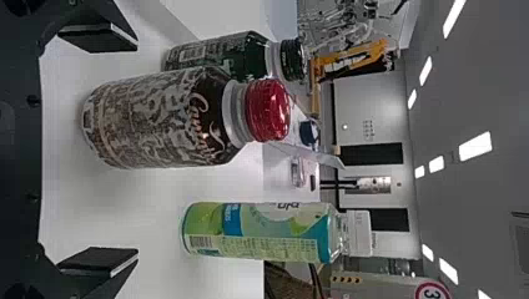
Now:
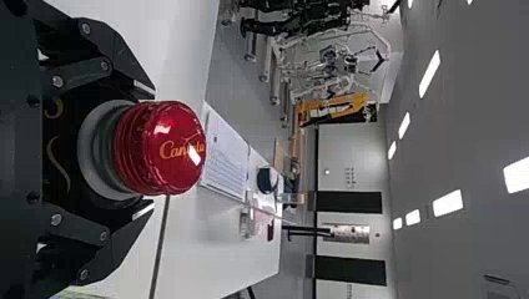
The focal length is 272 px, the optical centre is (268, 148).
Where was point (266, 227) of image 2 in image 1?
[309, 177]
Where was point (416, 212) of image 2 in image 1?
[439, 158]
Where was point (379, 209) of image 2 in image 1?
[401, 159]
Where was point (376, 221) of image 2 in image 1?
[397, 171]
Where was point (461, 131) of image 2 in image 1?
[490, 70]
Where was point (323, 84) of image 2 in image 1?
[341, 33]
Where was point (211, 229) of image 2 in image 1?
[274, 179]
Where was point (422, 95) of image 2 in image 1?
[446, 35]
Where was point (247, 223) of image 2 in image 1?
[298, 173]
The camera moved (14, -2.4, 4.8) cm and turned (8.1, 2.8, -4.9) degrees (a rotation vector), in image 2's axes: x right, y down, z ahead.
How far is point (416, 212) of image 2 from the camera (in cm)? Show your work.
Match in image 1: (439, 158)
Lens distortion: small
Corrected for the turn = (439, 158) rotated by (-8.1, -2.8, 4.9) degrees = (421, 210)
Disparity in x = 421 - 416 = 5 px, too small to triangulate
Estimated depth ≈ 534.2 cm
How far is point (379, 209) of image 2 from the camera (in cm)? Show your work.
Match in image 1: (401, 159)
Lens distortion: small
Corrected for the turn = (401, 159) rotated by (-8.1, -2.8, 4.9) degrees = (384, 208)
Disparity in x = 384 - 379 = 5 px, too small to triangulate
Estimated depth ≈ 743.3 cm
